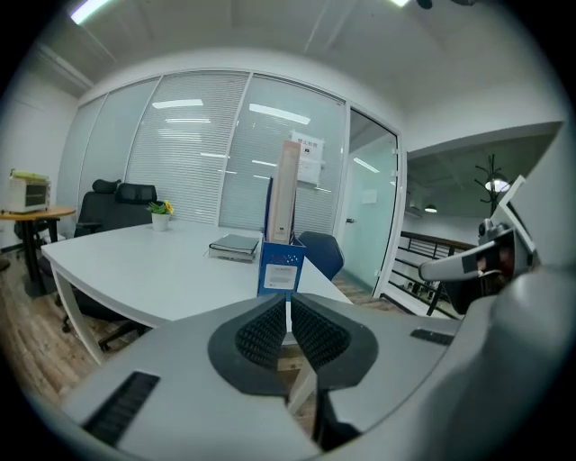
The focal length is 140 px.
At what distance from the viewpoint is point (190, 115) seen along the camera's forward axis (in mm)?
880

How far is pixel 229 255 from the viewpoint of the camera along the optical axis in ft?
1.424

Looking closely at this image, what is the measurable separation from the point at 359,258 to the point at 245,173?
2.002 metres

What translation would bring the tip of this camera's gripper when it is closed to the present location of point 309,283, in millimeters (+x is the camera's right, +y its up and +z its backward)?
(54, -100, -248)

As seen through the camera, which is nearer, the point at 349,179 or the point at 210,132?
the point at 210,132

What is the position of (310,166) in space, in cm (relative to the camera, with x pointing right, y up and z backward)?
(22.1, 56.6, -117.0)

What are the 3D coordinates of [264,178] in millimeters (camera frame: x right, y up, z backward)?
(-193, 421, -1116)

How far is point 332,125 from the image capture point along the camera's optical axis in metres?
1.173

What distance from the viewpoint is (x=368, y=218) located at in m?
1.895

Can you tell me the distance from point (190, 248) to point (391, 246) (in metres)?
2.083

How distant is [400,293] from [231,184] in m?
2.542

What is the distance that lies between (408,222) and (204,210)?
6103 mm

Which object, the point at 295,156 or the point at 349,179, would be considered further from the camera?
the point at 349,179

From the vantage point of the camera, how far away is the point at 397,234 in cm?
152.0

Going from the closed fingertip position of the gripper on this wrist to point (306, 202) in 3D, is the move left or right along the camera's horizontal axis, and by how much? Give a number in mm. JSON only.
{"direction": "right", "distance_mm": 172}

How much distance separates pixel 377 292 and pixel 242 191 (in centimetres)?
211.9

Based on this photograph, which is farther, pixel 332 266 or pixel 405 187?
pixel 405 187

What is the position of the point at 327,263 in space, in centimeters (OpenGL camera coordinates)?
(31.3, -27.6, -101.2)

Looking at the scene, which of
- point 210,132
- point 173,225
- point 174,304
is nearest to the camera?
point 174,304

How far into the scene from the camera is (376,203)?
176.7 cm

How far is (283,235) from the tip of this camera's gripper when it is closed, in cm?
15.1

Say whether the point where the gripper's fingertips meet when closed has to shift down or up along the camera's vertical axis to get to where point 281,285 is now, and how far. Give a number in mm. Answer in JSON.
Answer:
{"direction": "down", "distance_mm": 63}

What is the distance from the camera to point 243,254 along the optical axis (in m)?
0.438

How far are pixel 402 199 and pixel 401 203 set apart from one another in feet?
0.176

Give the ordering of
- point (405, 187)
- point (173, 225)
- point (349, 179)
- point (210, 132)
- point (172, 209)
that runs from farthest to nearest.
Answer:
point (349, 179)
point (405, 187)
point (210, 132)
point (173, 225)
point (172, 209)

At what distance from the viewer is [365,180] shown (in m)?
1.945

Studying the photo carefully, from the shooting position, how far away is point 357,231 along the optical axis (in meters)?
2.082
